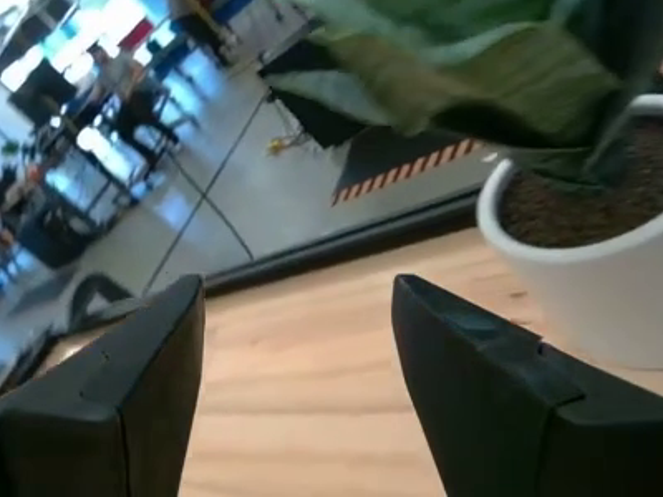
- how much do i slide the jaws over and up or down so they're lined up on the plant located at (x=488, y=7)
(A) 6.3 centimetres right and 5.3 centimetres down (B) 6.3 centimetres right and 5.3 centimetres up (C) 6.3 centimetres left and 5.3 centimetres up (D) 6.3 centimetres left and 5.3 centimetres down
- B
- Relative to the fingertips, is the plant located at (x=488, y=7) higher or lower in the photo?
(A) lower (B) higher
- B
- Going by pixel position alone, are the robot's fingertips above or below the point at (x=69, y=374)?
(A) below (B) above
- B
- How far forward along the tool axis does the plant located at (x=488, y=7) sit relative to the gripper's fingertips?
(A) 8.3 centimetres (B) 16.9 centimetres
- A
